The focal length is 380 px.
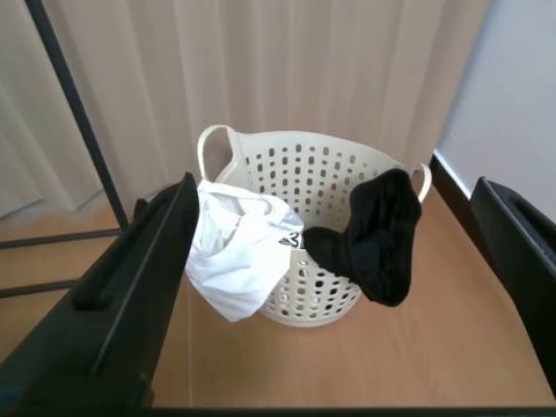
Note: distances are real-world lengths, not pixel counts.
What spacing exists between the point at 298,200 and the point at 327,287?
348 millimetres

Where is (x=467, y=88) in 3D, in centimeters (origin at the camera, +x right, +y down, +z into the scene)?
(54.4, -34.5, 103.7)

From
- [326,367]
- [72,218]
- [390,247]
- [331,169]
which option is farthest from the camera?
[72,218]

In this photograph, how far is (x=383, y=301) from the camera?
0.580 meters

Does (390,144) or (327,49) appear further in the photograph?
(390,144)

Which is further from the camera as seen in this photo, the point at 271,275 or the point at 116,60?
the point at 116,60

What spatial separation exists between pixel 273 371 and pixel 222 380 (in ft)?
0.356

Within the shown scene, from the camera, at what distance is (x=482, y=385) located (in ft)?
2.575

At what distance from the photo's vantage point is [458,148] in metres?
1.115

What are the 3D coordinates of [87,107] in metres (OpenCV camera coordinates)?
(-0.459, -0.246, 0.951)

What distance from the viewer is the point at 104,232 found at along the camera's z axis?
3.566ft

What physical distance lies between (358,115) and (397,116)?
12.8 cm

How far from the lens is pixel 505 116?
0.909 metres

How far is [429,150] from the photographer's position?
3.999 ft

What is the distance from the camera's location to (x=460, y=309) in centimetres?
91.8

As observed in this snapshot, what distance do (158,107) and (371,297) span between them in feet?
2.492

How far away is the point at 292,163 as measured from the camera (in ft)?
3.130

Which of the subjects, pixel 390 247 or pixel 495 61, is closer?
pixel 390 247

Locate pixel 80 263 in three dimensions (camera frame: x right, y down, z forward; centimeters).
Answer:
(-51.4, 14.4, 102.8)

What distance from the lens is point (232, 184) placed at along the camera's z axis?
860 millimetres

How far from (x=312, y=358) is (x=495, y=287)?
53.3cm

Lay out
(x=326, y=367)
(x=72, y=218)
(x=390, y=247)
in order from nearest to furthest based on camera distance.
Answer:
(x=390, y=247) < (x=326, y=367) < (x=72, y=218)

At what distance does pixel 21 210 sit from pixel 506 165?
4.480 ft
